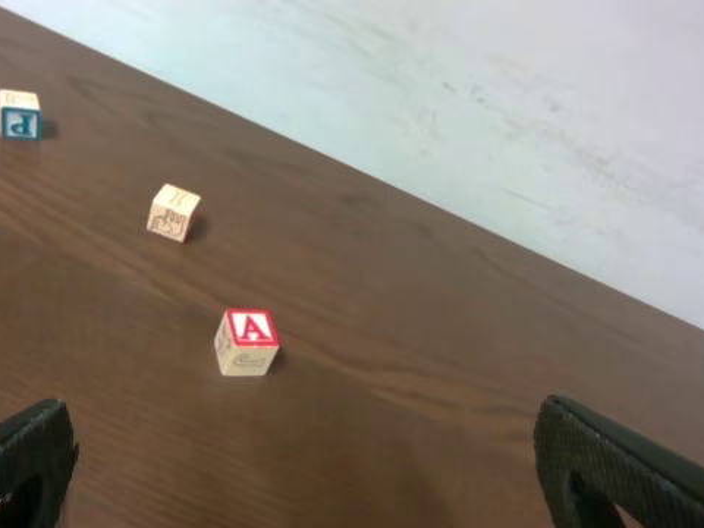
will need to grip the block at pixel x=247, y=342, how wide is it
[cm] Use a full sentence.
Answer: In reality, the block at pixel x=247, y=342 is 4.2 cm wide.
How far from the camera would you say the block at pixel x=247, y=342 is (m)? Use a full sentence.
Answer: From where the picture was taken, the block at pixel x=247, y=342 is about 0.284 m away.
